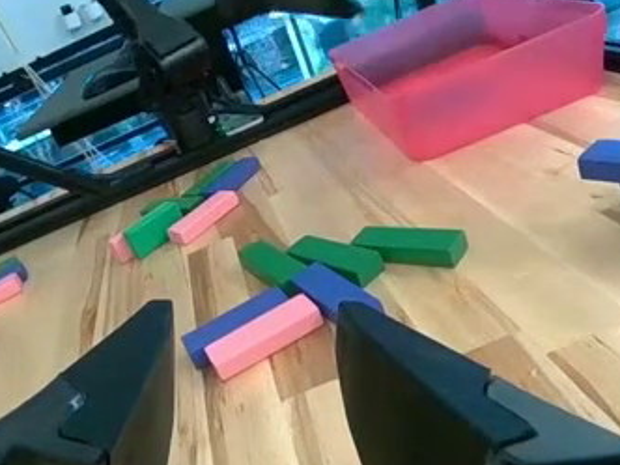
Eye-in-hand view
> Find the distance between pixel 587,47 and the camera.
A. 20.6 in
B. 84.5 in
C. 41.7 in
A. 20.6 in
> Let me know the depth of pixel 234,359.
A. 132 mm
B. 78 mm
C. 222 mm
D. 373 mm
D. 373 mm
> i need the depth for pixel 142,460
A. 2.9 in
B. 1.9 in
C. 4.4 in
A. 2.9 in
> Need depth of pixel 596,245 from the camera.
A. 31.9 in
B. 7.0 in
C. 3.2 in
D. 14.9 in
D. 14.9 in
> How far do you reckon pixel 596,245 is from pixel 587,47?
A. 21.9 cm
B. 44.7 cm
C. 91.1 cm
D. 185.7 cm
A. 21.9 cm
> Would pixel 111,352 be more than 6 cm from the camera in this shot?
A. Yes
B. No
A. Yes
